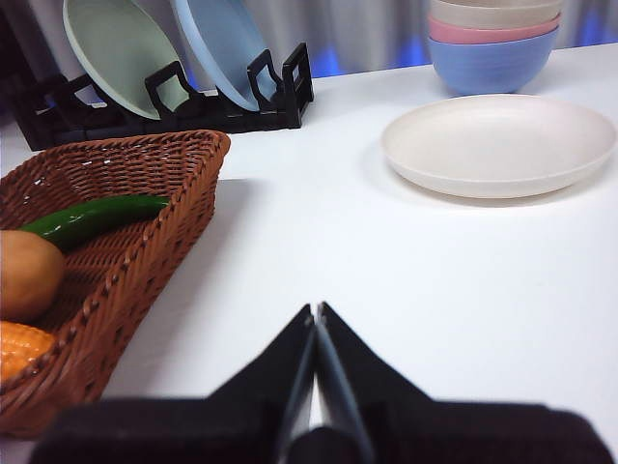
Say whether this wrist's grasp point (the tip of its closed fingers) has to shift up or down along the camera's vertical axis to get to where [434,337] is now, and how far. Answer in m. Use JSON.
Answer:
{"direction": "down", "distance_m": 0.036}

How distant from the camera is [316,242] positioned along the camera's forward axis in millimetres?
355

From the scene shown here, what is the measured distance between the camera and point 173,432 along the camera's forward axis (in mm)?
53

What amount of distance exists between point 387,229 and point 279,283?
0.100 meters

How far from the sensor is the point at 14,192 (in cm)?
38.6

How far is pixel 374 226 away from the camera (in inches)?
14.20

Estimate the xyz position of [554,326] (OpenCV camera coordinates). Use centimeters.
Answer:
(13.5, 5.4, 24.8)

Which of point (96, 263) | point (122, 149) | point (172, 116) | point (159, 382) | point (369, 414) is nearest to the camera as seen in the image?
point (369, 414)

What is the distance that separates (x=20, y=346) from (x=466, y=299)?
0.259m

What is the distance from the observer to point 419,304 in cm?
27.8

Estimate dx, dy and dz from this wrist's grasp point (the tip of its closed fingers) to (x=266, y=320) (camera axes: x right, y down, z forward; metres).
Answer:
(-0.033, 0.034, 0.154)

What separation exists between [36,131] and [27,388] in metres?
0.594

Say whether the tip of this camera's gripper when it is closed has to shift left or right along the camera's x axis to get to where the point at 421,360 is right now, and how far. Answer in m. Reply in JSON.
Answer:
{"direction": "right", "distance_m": 0.058}

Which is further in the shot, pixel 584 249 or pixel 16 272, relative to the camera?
pixel 584 249

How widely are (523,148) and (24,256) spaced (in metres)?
0.424

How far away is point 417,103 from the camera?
59.5 centimetres

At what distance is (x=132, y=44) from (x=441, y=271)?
1.928 ft

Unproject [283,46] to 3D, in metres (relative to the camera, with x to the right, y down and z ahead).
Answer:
(-0.059, -0.325, 0.772)

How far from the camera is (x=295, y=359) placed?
0.307 ft

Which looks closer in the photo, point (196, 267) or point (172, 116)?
point (196, 267)

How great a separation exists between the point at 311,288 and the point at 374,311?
0.051 meters

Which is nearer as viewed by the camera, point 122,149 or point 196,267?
point 196,267

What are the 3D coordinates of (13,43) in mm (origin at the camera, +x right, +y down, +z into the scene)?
(-563, -348, 804)

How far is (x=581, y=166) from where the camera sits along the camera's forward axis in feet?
1.102

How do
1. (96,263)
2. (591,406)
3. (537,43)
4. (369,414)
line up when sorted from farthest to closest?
(537,43), (96,263), (591,406), (369,414)

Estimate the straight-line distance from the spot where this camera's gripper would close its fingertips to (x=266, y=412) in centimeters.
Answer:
7.3

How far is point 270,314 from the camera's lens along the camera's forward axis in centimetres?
29.1
